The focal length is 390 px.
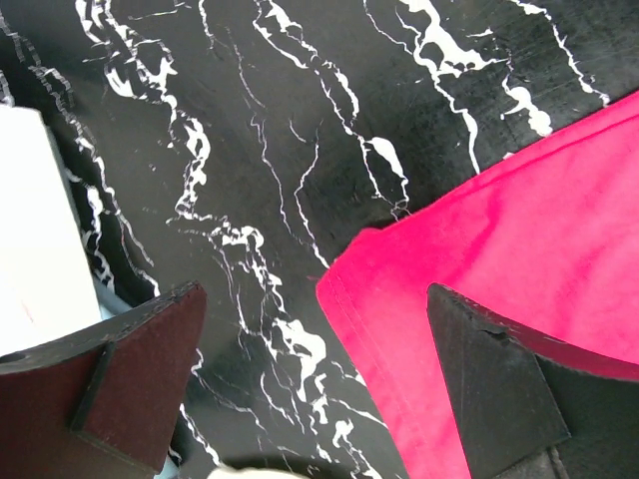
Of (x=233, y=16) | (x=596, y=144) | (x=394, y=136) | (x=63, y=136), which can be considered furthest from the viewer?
(x=63, y=136)

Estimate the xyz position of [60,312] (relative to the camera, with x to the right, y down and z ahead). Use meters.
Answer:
(-0.181, 0.048, 0.267)

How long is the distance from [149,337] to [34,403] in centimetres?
4.0

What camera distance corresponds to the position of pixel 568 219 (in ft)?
0.606

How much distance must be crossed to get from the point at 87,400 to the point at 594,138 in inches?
8.28

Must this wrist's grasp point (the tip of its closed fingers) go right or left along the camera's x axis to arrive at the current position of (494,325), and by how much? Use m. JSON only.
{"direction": "right", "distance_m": 0.047}

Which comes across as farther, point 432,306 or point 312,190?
point 312,190

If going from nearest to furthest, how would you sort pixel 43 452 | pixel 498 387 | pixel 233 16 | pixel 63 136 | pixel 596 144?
pixel 43 452 → pixel 498 387 → pixel 596 144 → pixel 233 16 → pixel 63 136

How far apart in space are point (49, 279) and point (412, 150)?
25.7 cm

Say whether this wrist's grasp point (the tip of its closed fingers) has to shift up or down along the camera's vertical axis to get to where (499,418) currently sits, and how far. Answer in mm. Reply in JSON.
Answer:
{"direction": "down", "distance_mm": 22}

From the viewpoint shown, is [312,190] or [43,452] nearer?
[43,452]

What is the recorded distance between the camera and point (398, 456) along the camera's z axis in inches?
9.60

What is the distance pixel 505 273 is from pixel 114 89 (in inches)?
11.04

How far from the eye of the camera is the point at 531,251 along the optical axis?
7.65 inches

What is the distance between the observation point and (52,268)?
0.270 m

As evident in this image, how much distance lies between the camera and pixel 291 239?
24.4 centimetres

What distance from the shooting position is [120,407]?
0.088 meters

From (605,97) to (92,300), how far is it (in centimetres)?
32.8

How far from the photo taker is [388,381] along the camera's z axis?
0.232 meters

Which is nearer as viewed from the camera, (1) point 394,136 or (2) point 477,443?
(2) point 477,443

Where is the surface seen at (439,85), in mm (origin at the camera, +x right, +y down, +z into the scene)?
(61, -81, 199)

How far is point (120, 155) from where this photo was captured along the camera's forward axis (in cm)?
27.9

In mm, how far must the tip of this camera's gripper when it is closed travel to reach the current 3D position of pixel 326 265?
89

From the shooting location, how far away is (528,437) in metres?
0.079

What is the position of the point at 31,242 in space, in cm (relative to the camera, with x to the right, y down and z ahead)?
(-20.2, 0.0, 26.8)

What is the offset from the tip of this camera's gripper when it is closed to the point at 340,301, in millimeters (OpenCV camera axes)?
(13, 14, 75)

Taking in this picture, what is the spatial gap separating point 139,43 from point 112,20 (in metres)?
0.028
